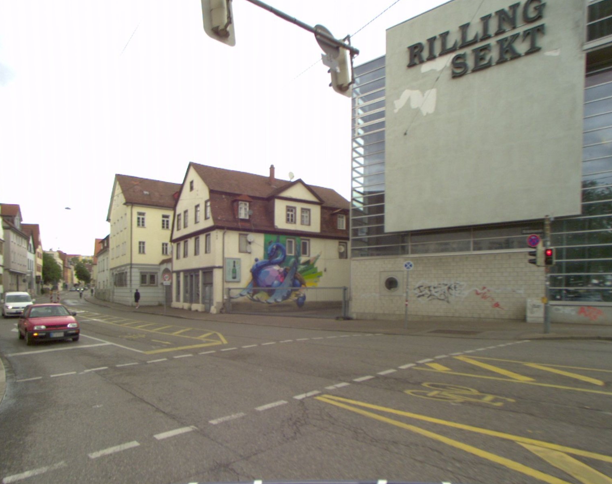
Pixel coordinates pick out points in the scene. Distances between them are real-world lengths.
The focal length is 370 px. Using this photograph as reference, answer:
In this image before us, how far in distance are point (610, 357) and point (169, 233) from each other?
37.9 metres

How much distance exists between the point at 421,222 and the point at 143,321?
16.7 metres

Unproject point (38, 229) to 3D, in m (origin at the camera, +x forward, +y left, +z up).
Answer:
(68.68, 53.79, 2.76)

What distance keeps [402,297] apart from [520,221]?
6.45 metres

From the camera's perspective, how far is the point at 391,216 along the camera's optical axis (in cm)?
2076

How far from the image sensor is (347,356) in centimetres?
918

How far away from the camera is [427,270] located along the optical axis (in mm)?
20545

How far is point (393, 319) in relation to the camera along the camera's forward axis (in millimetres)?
21112

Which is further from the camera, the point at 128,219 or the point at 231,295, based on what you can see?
the point at 128,219

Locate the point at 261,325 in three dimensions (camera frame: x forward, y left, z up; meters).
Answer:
(20.41, 2.63, -4.73)

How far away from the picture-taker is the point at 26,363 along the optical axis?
8.82 metres

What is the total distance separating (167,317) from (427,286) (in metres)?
17.4

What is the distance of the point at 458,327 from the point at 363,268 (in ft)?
21.9

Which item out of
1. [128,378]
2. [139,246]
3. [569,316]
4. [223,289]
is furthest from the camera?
[139,246]

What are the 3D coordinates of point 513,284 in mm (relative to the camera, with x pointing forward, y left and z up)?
(18480, -9536, -2113)

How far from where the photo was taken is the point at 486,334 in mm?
14534

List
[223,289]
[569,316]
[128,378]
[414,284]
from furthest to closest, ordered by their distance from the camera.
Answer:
[223,289] → [414,284] → [569,316] → [128,378]

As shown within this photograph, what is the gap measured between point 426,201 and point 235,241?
14.7 m

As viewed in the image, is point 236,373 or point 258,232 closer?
point 236,373

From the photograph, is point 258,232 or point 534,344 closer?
point 534,344

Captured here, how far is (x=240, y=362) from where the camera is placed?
852 centimetres

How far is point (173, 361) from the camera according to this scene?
28.6ft

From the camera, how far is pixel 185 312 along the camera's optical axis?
2908 centimetres
